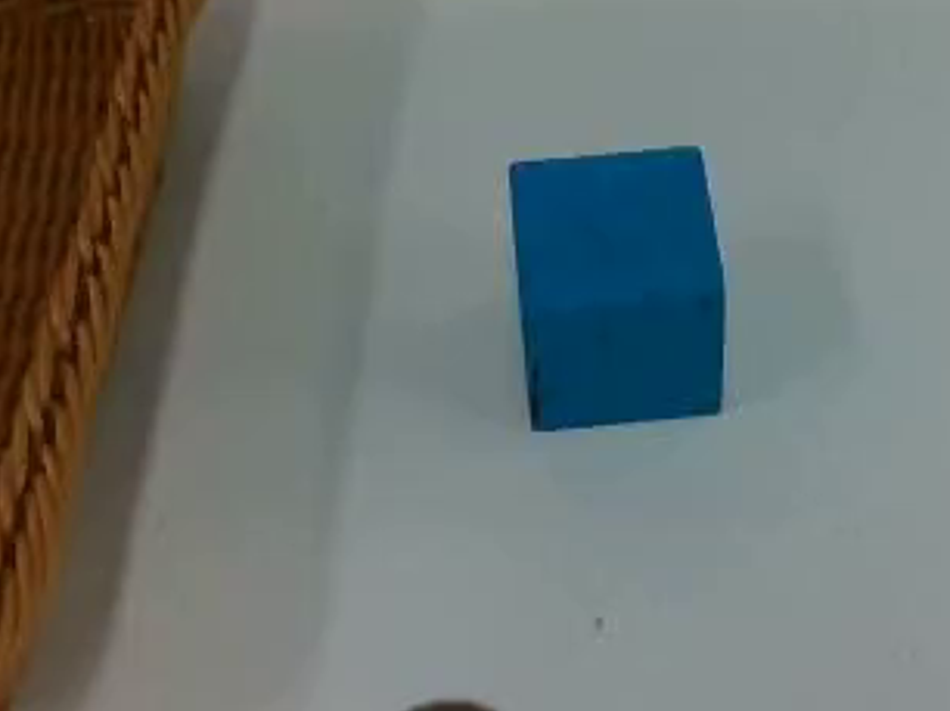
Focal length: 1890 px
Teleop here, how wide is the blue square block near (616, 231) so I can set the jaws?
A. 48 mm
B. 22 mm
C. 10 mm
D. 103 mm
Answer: A
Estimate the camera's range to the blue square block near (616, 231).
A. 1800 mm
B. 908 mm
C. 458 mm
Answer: C
